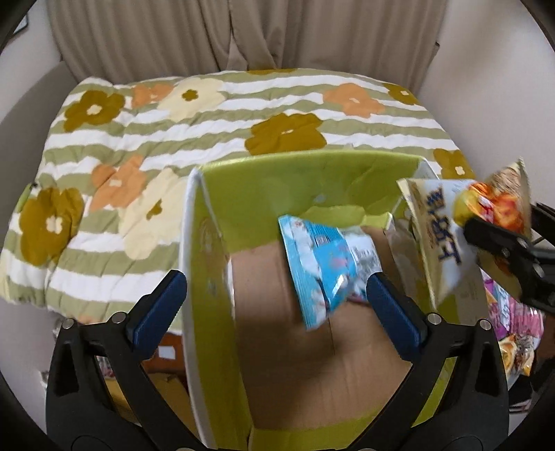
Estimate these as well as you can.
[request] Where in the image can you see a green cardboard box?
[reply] (215, 222)
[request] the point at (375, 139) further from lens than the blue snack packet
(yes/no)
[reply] Yes
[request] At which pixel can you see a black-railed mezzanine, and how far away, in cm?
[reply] I don't see any black-railed mezzanine in this image.
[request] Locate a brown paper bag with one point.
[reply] I can't tell, because I don't see any brown paper bag.
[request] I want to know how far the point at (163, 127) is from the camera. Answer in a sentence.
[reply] In camera coordinates, the point at (163, 127) has a depth of 63.3 cm.
